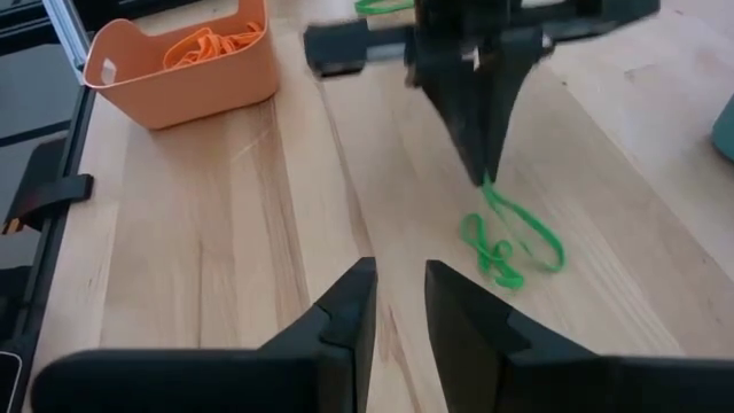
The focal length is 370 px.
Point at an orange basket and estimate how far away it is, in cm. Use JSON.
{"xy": [164, 98], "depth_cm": 30.4}
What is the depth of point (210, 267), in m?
0.257
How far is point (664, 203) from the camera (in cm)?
23.5
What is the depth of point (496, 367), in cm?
6.2
